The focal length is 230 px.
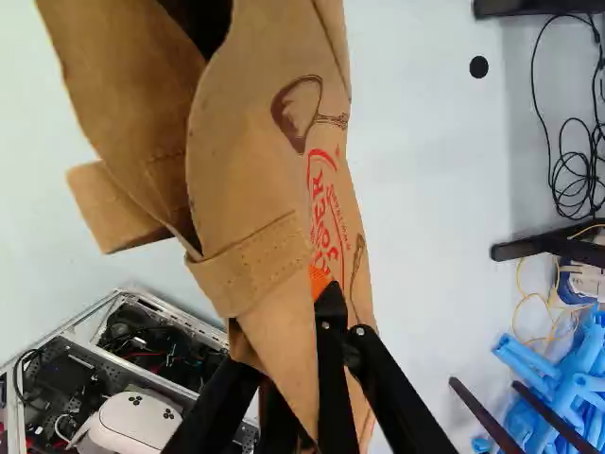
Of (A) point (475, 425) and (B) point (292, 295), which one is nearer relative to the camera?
(B) point (292, 295)

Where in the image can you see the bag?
(260, 142)

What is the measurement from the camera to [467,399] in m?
0.94

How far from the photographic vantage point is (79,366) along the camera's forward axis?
1.510ft

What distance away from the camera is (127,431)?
0.39 m

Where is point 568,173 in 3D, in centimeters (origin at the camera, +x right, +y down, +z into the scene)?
(109.2, -26.7, 91.8)

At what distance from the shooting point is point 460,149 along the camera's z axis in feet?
2.73

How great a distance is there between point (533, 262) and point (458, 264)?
0.39 m

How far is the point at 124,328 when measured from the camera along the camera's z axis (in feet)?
2.15

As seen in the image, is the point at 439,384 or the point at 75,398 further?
the point at 439,384

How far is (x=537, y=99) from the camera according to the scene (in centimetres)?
83.0

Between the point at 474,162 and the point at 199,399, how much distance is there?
1067 millimetres

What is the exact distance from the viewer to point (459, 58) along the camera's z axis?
760 millimetres

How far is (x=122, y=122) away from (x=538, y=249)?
1.32 meters

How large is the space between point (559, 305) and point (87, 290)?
6.579 ft

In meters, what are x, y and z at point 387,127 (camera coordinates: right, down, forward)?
(0.264, -0.378, 0.780)

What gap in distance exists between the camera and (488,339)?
104.2cm

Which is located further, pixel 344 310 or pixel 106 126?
pixel 344 310
